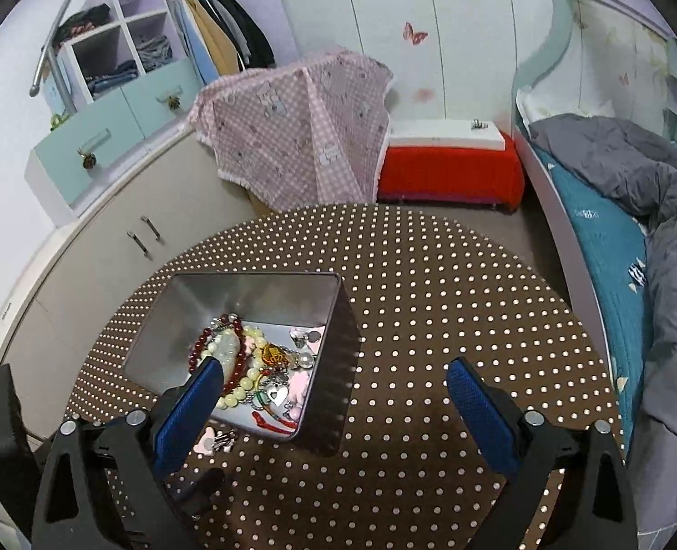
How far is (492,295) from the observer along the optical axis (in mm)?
194

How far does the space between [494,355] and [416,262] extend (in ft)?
0.34

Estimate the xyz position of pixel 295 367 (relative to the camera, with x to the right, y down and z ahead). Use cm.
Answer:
(-3.0, 6.4, 18.7)

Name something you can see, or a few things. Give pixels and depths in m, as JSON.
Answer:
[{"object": "beads", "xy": [239, 349], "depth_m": 0.198}]

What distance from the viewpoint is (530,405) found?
5.28 inches

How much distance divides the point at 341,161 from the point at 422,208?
0.69 m

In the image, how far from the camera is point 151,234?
28.74 inches

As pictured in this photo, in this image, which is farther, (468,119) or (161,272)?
(468,119)

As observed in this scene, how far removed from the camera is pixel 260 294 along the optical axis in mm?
187

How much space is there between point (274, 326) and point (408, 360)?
0.11 metres

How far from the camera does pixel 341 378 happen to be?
0.15m

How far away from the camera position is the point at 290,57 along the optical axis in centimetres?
110.8

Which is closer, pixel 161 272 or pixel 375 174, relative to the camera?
pixel 161 272

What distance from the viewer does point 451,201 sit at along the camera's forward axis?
4.130 ft

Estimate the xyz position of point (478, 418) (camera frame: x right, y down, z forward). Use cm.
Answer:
(4.8, 4.8, 7.7)

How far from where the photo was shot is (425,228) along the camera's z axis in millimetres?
258

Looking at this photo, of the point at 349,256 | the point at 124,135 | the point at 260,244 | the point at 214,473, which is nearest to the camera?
the point at 214,473

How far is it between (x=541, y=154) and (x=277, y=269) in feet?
3.70
